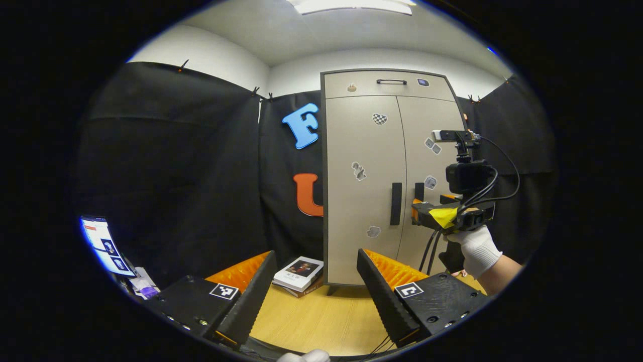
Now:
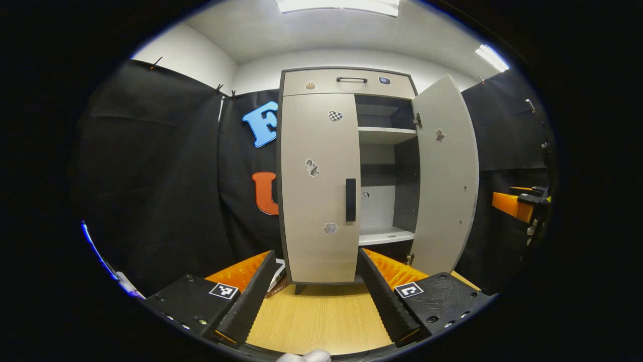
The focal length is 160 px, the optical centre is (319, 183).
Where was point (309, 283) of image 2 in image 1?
[343, 284]
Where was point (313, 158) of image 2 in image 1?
[359, 161]
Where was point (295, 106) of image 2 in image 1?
[338, 109]
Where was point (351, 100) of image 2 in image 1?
[393, 102]
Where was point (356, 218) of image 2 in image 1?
[401, 222]
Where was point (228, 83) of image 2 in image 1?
[263, 86]
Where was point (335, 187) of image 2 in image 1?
[381, 191]
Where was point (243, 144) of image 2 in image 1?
[284, 146]
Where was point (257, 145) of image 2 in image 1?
[298, 146]
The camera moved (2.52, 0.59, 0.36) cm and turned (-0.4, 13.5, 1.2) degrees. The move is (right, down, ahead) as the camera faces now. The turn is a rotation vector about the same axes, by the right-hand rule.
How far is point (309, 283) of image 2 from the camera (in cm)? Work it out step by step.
Match in image 1: (343, 284)
Lens distortion: too large to triangulate
Depth by eye: about 53.7 cm
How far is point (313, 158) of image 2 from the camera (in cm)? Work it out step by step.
Match in image 1: (359, 161)
Lens distortion: small
Without the rotation = (359, 161) rotated by (0.4, -13.5, -1.2) degrees = (320, 160)
Shift in x = 320 - 313 = 7 px, too small to triangulate
Depth by eye: about 48.3 cm
